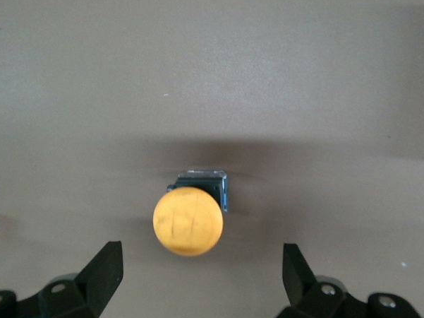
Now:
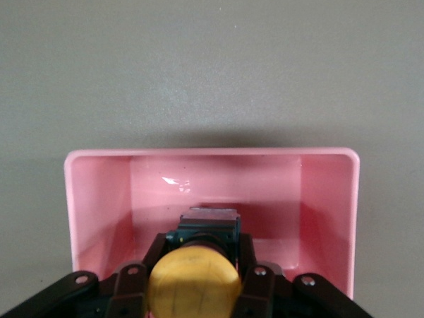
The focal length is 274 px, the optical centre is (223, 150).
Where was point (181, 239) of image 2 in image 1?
moved
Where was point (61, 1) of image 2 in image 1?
out of view
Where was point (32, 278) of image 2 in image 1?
[380, 130]
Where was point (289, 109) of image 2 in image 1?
out of view
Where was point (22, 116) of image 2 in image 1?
out of view
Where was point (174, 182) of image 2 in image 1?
out of view
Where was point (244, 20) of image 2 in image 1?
out of view
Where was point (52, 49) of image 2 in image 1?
out of view
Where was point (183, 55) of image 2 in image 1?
out of view
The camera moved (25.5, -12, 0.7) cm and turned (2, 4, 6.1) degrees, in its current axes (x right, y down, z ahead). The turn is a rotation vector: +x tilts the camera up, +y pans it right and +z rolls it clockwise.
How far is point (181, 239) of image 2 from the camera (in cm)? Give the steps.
Same point in image 1: it moved, so can't triangulate
Estimated depth: about 14.4 cm
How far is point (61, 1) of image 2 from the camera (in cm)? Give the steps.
Same point in image 1: out of view, so can't triangulate
Estimated depth: about 19.4 cm
